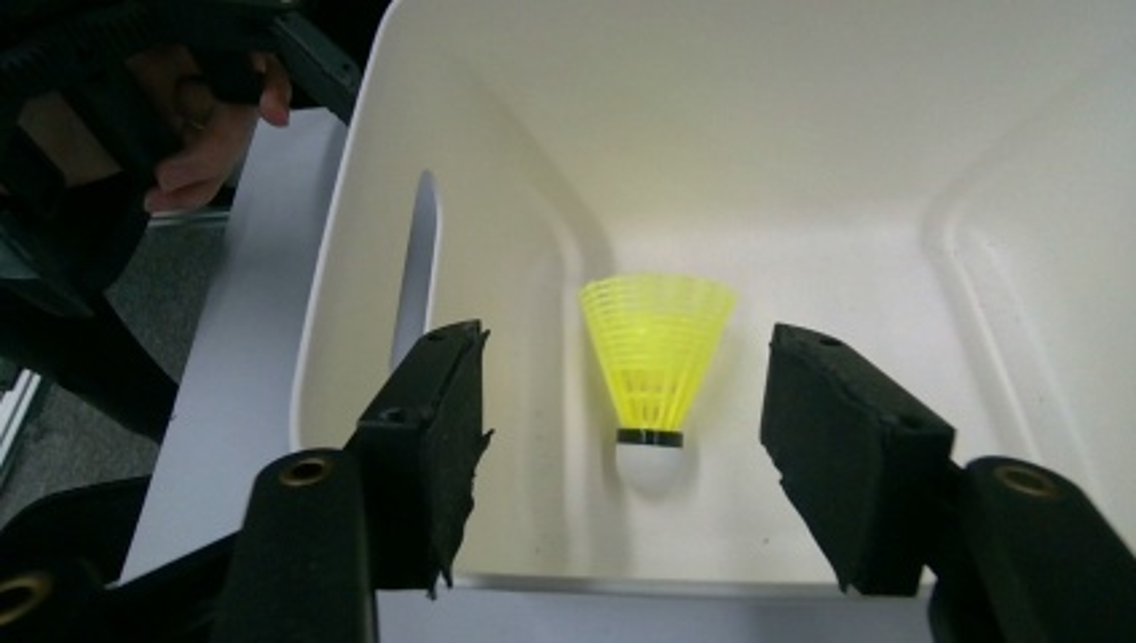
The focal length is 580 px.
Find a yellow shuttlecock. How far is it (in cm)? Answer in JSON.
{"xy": [657, 314], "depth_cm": 23.1}
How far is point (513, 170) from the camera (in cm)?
24.2
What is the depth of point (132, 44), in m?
0.19
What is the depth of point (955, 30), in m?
0.21
